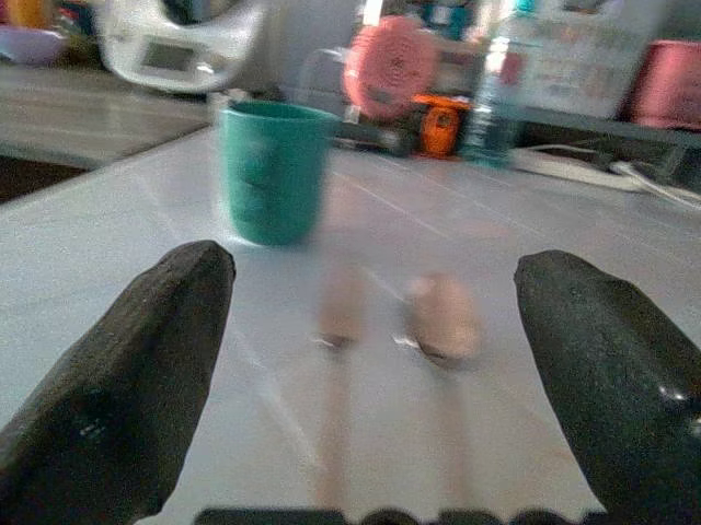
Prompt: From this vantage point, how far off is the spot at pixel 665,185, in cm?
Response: 65.9

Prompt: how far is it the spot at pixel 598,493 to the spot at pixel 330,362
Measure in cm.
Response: 15.4

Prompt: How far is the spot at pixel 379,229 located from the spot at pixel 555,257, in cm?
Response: 28.9

